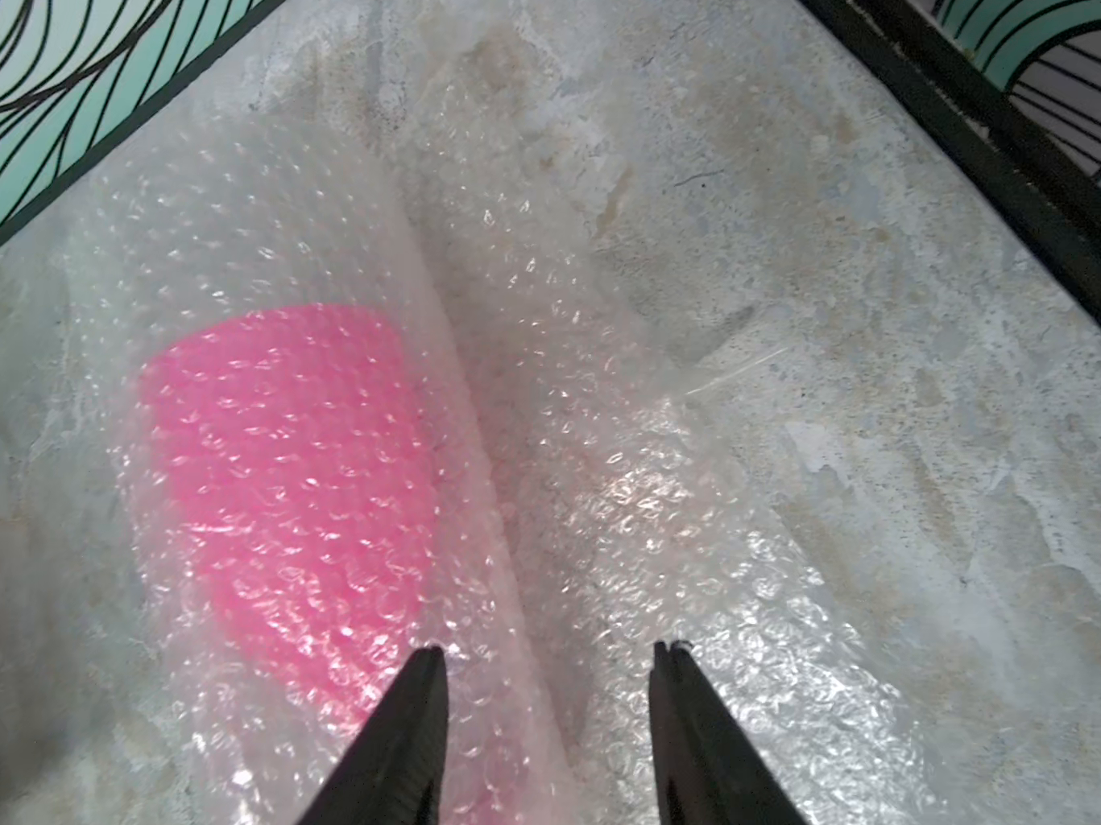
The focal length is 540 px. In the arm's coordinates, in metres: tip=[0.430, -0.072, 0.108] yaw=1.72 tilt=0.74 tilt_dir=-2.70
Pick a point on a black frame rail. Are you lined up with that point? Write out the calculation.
Black frame rail: at (1057, 168)
Going straight down, the gripper lands at: (609, 596)
Offset right in the image: about 0.162 m
Offset up in the image: about 0.140 m
Image right, in the arm's axes = (cos(yaw), sin(yaw)) = (cos(1.72), sin(1.72)) = (-0.149, 0.989)
Image up, in the arm's axes = (-sin(yaw), cos(yaw)) = (-0.989, -0.149)
Move = offset right * image right + offset up * image up = 0.162 * (-0.149, 0.989) + 0.140 * (-0.989, -0.149) = (-0.163, 0.139) m
Goal = tip + move = (0.430, -0.072) + (-0.163, 0.139) = (0.267, 0.067) m
Distance to move = sqrt((-0.163)^2 + 0.139^2) = 0.214 m
Lined up (within 0.02 m)? 0.214 >= 0.02, so no
